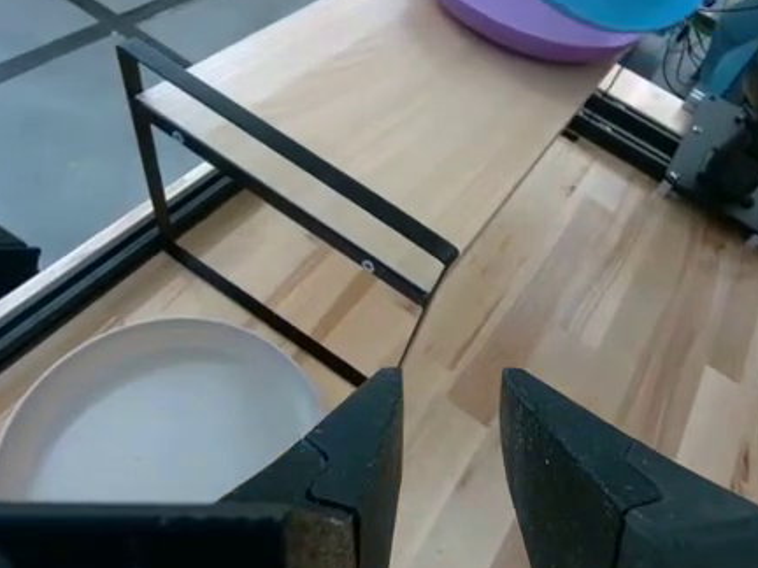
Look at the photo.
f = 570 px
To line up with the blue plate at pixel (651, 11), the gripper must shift right.
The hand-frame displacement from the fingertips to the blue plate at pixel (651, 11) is 6.0 in to the right, 4.2 in up and 12.8 in forward.
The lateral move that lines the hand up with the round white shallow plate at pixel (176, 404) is 6.3 in to the left.
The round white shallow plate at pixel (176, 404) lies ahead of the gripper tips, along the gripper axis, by 8.8 in.
